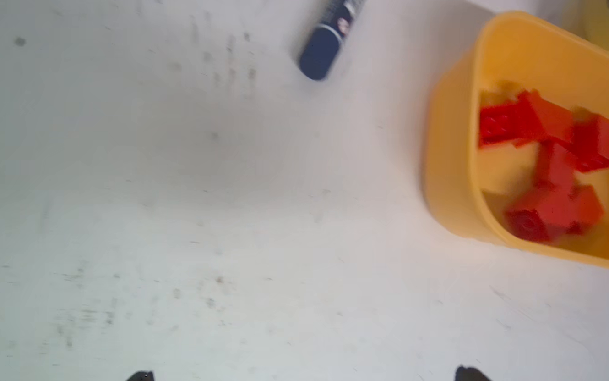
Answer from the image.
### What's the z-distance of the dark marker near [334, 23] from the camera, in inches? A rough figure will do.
about 9 inches

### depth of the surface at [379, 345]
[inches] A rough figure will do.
about 9 inches

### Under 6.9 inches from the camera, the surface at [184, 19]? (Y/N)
N

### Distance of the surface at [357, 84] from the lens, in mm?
about 258 millimeters

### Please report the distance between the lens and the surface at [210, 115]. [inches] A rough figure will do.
about 9 inches

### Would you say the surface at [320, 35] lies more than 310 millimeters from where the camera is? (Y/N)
N

